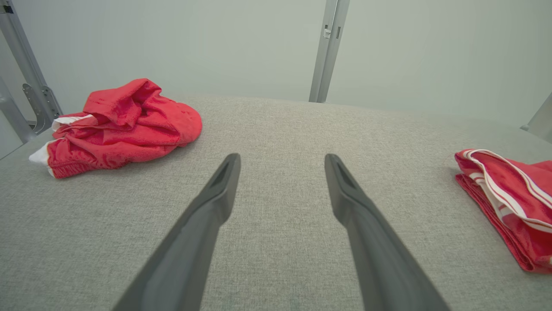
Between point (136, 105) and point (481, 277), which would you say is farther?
point (136, 105)

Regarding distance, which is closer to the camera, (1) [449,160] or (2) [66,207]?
(2) [66,207]

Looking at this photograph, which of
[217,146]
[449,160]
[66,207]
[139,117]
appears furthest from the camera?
[449,160]

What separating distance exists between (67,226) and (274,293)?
0.20m

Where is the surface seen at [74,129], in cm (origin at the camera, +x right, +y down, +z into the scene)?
(-23.9, -1.9, 23.6)

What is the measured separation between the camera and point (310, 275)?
17.3 cm

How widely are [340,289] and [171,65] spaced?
802mm

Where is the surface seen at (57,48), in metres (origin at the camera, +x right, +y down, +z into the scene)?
(-0.754, -0.333, 0.671)

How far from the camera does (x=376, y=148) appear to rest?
0.32m

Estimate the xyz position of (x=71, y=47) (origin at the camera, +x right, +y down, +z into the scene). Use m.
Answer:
(-0.699, -0.335, 0.672)

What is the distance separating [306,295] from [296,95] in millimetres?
704

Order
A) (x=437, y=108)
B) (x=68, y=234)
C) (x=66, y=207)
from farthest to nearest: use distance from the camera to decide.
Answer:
(x=437, y=108) > (x=66, y=207) > (x=68, y=234)

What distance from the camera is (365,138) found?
1.125ft

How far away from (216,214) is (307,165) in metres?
0.21

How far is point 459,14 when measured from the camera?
0.65 meters

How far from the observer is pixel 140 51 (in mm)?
694

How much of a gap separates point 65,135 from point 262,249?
0.887 ft

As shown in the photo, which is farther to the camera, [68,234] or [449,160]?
[449,160]

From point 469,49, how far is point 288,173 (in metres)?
0.88

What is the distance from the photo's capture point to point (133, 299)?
0.05 m

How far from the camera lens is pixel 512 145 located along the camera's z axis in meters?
0.40

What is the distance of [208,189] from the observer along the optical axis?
8.1cm

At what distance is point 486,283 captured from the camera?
7.04 inches
